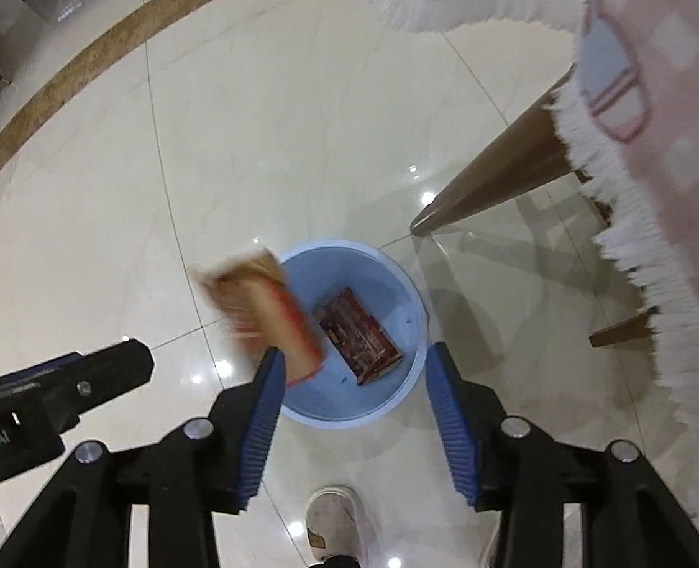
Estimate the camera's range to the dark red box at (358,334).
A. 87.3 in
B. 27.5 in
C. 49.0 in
B
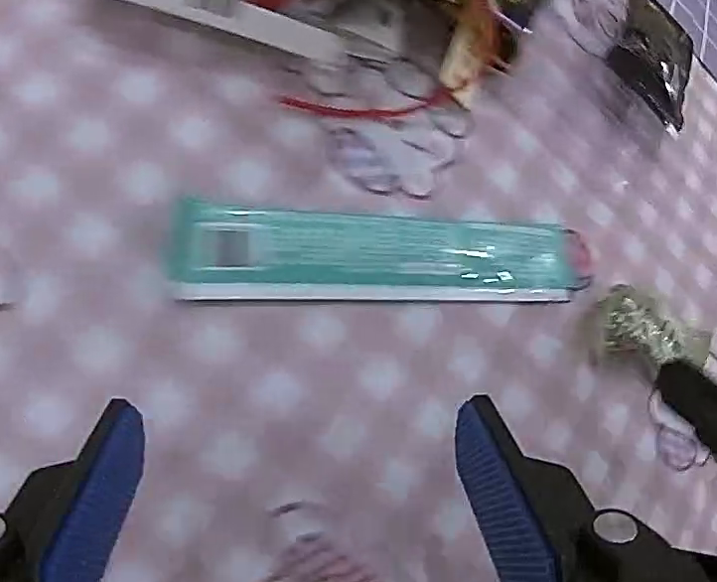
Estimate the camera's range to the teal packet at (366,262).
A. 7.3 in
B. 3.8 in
A
